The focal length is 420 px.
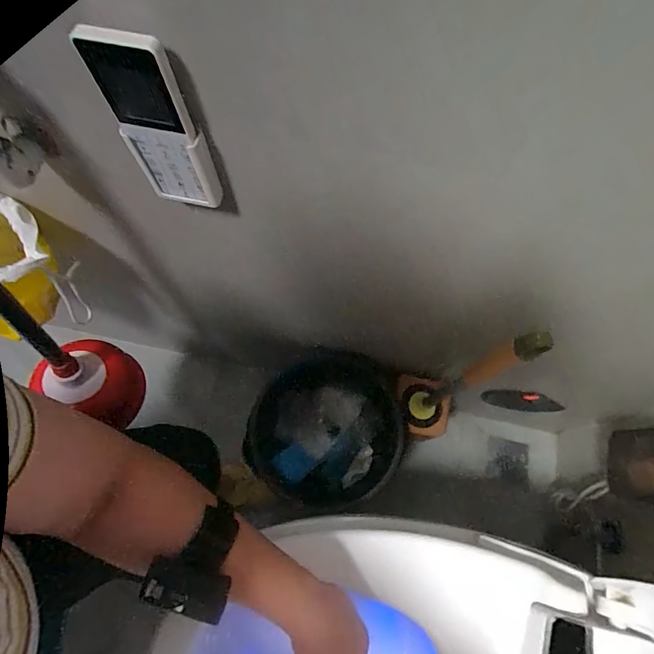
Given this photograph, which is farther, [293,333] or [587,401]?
[587,401]

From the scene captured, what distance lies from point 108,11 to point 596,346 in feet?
2.272

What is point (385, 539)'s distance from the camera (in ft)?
1.714

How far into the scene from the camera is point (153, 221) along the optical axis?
1.573 feet

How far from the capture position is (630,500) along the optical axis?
0.680 metres

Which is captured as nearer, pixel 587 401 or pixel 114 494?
pixel 114 494

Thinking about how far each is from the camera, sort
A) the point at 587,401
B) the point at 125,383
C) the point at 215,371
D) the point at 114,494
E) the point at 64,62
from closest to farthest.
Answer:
the point at 64,62 → the point at 114,494 → the point at 125,383 → the point at 587,401 → the point at 215,371

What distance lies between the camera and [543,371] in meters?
0.696

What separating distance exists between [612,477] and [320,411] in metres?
0.515

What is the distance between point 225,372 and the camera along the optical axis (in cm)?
105.5

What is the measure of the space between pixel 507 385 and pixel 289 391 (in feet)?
1.304

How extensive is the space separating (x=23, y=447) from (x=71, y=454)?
0.056 meters

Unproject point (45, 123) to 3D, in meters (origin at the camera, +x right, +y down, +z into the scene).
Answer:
(-0.242, -0.174, 0.360)

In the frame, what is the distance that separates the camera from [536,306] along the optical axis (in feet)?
2.000

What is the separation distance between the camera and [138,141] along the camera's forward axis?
0.322 metres

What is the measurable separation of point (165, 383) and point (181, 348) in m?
0.109

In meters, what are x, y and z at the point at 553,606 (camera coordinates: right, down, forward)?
(0.252, 0.310, 0.467)

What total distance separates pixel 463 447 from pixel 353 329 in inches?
18.70

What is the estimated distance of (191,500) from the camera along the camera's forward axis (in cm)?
40.5

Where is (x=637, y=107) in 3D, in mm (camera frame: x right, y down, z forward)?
(250, -177, 339)

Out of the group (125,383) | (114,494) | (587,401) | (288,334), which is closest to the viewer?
(114,494)

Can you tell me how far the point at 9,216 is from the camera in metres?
0.469

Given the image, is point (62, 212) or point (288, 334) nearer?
point (62, 212)
